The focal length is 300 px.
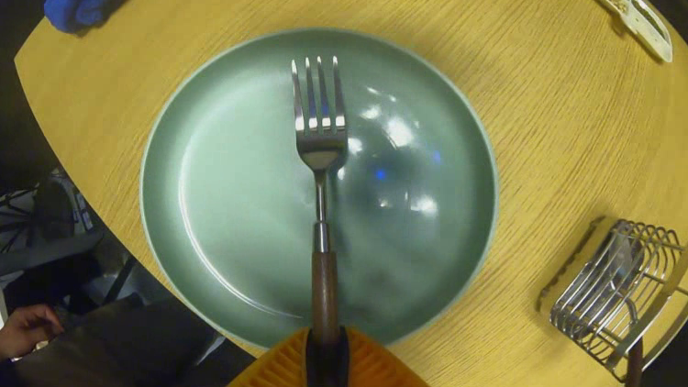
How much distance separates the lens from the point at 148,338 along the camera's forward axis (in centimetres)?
31.0

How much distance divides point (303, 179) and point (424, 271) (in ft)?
0.312

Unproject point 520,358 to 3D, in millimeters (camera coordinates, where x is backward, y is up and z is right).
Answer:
(-181, -152, 150)

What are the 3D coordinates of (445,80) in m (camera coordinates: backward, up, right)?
(-0.151, 0.073, 0.057)

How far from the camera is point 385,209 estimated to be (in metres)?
0.175

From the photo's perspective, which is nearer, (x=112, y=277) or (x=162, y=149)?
(x=162, y=149)

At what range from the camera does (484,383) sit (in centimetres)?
18.5

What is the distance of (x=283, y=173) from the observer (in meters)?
0.178

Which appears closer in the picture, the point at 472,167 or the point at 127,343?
the point at 472,167

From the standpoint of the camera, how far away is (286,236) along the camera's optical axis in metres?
0.180

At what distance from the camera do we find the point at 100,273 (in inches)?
37.40

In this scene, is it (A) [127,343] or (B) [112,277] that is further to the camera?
(B) [112,277]

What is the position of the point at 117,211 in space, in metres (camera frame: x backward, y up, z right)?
(-0.196, -0.013, -0.185)

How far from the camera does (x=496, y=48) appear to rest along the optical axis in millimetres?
169

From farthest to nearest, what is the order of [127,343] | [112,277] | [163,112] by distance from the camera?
[112,277] → [127,343] → [163,112]

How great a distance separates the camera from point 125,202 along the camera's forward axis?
0.195m

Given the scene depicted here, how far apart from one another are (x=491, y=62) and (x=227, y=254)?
0.231 metres

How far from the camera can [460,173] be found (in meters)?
0.164

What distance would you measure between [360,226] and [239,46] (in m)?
0.147

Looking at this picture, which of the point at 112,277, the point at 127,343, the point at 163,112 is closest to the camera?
the point at 163,112

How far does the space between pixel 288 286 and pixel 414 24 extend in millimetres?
218

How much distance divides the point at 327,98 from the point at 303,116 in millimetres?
18

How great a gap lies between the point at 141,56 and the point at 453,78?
245 millimetres
